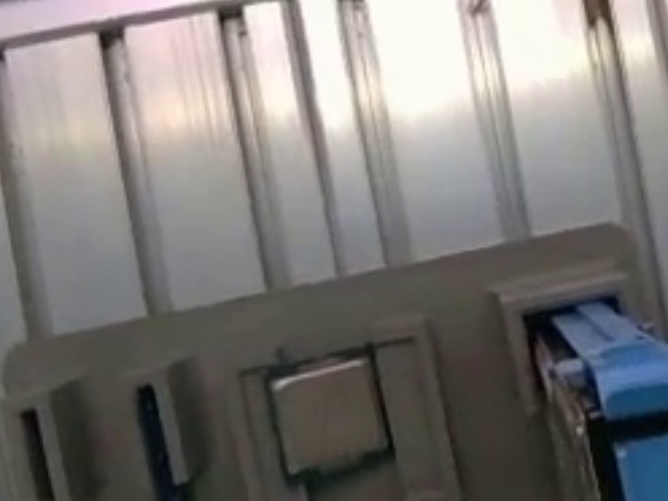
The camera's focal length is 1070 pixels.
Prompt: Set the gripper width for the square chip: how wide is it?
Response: 3 cm or so.

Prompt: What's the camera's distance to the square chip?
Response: That's 33 cm.

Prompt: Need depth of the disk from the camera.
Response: Estimated at 19 cm.

